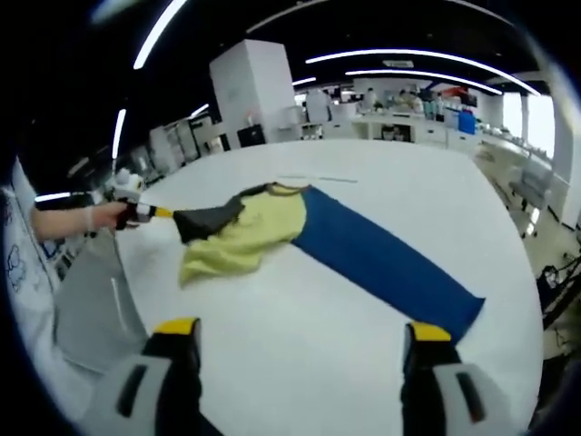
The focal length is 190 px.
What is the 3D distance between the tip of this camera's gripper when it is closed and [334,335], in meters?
0.09

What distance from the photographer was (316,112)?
225.6 centimetres

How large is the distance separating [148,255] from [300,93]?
690.6 cm

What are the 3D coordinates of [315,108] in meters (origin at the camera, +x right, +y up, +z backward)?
(0.219, 1.730, -2.225)

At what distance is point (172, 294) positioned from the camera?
281 mm

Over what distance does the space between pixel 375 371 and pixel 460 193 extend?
48.3 cm

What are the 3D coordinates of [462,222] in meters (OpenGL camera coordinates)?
(0.333, 0.021, -0.284)

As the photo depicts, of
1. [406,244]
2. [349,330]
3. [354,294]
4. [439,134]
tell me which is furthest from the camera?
[439,134]

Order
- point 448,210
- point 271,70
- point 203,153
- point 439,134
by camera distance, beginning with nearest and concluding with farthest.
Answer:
point 448,210, point 439,134, point 271,70, point 203,153

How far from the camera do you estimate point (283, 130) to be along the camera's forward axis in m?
2.84

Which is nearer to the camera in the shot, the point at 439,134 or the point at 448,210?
the point at 448,210

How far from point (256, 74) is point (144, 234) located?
3.02 m

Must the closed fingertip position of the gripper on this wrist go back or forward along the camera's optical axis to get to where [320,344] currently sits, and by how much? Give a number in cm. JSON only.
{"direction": "forward", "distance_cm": 5.9}

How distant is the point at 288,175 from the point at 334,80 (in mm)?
6913

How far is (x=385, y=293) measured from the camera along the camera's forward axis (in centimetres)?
21.9

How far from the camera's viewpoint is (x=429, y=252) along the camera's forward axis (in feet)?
0.83

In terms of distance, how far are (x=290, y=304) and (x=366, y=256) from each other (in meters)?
0.13

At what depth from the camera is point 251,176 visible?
0.72 meters

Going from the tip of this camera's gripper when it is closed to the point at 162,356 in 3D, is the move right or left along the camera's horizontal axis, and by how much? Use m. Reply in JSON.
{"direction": "left", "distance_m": 0.075}

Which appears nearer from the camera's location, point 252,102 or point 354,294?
point 354,294

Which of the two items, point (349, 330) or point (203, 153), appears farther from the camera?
point (203, 153)

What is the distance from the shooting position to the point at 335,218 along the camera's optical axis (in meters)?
0.37

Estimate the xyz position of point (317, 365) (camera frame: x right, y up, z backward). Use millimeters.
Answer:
(19, -140, -167)

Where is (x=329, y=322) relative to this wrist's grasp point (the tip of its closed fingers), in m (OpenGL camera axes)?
(0.024, -0.050, -0.080)

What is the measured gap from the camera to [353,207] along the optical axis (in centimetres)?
39.6

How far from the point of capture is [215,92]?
8.432 feet

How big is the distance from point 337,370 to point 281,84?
3.75 metres
